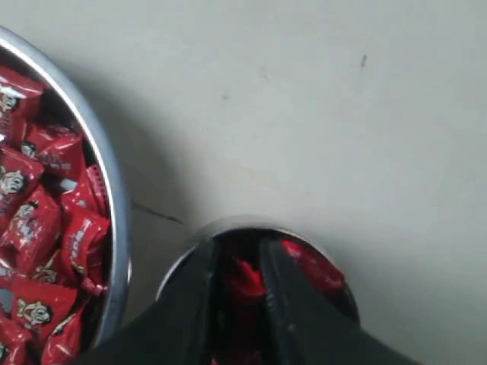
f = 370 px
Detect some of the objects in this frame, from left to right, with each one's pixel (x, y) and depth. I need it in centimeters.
- large metal bowl: [16, 52]; 17.0 cm
- red candy packet: [33, 232]; 16.8 cm
- red candy packet: [38, 306]; 16.8 cm
- red candy packet: [54, 271]; 17.4 cm
- red candy packet: [57, 147]; 18.0 cm
- red candy packet: [63, 344]; 16.3 cm
- red candy packet: [85, 232]; 16.6 cm
- red candy packet: [90, 192]; 18.3 cm
- red candy packet: [93, 284]; 17.7 cm

